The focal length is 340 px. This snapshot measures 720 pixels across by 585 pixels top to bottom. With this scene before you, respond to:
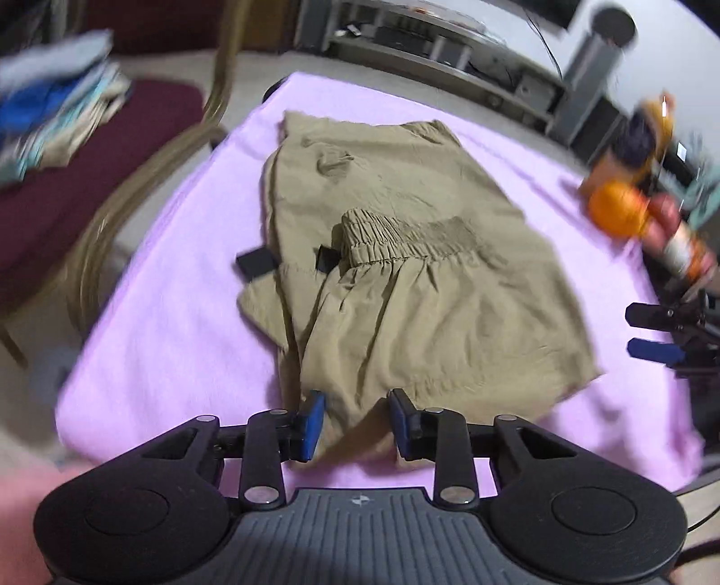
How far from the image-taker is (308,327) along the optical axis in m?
0.20

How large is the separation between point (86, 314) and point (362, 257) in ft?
0.72

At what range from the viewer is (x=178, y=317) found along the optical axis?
19.9 centimetres

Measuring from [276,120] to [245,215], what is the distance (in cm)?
19.4

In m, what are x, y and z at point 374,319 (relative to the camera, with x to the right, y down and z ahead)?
(0.008, 0.001, 0.210)

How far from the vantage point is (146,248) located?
0.22 m

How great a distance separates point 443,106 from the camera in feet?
5.18

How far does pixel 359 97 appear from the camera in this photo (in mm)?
461

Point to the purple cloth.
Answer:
(171, 324)

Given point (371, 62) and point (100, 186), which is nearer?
point (100, 186)

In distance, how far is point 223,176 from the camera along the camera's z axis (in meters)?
0.28

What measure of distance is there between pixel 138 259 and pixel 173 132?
0.17 m

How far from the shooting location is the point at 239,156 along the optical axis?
0.30 m

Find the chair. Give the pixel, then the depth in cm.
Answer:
[90,179], 18.7 cm

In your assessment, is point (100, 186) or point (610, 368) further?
point (610, 368)

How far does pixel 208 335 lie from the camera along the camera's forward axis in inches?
7.82

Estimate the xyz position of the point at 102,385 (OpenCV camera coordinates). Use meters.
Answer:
(-0.160, 0.042, 0.158)

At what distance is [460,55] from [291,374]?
2219 millimetres

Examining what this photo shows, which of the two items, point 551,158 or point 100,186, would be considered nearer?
point 100,186
